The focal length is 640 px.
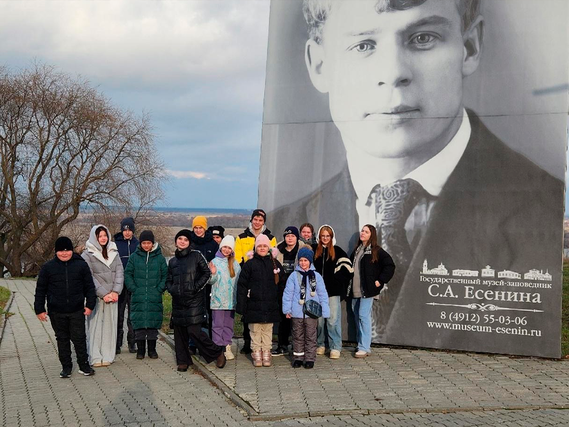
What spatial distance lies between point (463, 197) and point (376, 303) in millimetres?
1925

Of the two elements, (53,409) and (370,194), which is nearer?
(53,409)

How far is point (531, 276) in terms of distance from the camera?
830cm

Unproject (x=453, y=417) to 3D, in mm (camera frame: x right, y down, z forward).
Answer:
(1551, 1872, 5930)

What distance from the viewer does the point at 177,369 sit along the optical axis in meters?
7.87

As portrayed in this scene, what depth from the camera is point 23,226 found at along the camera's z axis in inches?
1187

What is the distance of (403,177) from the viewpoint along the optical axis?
9172 mm

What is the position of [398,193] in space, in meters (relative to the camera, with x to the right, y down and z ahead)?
(1.62, -0.29, 9.20)

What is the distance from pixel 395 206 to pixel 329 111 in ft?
5.86

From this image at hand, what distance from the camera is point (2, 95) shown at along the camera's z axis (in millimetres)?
27688

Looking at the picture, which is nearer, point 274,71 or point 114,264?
point 114,264

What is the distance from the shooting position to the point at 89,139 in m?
29.3

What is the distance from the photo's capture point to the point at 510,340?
841 cm

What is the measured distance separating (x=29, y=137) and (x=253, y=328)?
24460 mm

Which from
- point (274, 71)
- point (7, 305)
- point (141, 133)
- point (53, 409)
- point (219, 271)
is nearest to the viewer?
point (53, 409)

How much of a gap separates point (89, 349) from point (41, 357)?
102cm

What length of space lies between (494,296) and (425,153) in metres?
2.17

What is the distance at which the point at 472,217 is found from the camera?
8.68m

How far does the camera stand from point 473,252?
8.66 meters

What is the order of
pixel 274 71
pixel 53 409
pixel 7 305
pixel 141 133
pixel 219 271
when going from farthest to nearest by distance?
1. pixel 141 133
2. pixel 7 305
3. pixel 274 71
4. pixel 219 271
5. pixel 53 409

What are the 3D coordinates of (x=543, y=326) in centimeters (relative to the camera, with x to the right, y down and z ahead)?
(331, 144, 824)

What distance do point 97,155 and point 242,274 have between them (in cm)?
2325

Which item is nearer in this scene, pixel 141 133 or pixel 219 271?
pixel 219 271
